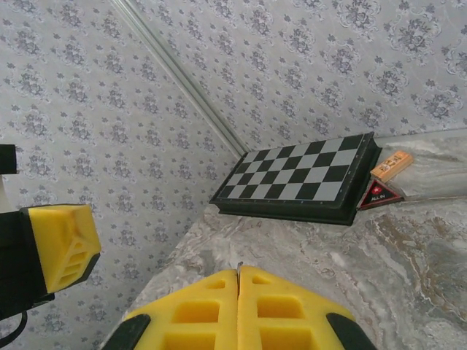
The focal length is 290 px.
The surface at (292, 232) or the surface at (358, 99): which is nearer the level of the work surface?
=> The surface at (292, 232)
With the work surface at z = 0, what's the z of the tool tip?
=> 28.9 cm
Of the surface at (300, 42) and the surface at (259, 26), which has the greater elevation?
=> The surface at (259, 26)
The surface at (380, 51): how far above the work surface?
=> 15.6 cm
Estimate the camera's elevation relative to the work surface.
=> 35.4 cm
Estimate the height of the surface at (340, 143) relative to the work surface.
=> 4.0 cm
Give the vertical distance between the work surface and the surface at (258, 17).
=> 30.2 cm
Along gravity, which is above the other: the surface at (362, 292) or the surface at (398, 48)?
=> The surface at (398, 48)
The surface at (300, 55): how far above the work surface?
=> 20.2 cm
